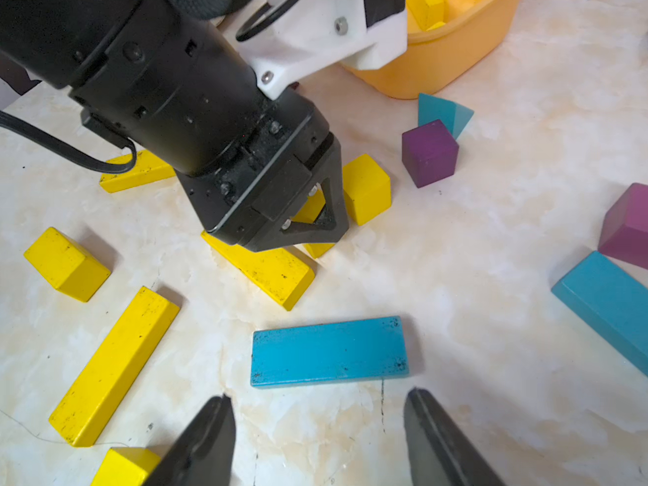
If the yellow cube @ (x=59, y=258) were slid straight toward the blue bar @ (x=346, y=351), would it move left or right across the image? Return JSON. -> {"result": "right"}
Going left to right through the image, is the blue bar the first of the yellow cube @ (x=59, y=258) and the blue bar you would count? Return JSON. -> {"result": "no"}
